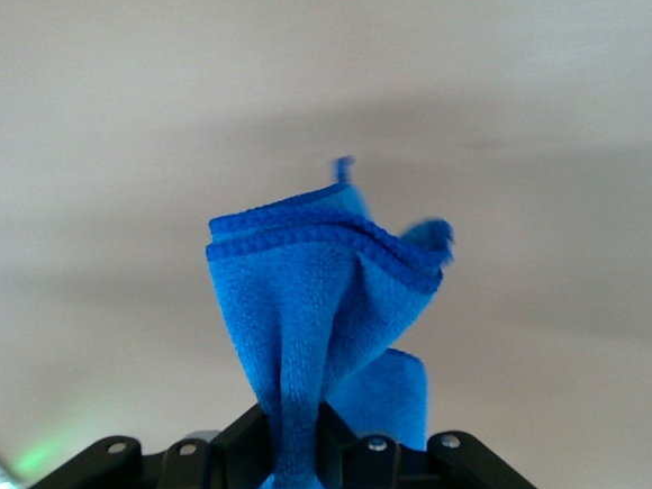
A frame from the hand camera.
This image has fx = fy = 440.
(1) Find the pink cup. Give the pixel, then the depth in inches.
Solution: I don't see the pink cup anywhere in the frame.
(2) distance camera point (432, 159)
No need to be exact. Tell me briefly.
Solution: About 14 in.
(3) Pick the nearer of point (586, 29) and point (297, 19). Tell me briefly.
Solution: Point (586, 29), it seems.
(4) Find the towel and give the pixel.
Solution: (320, 327)
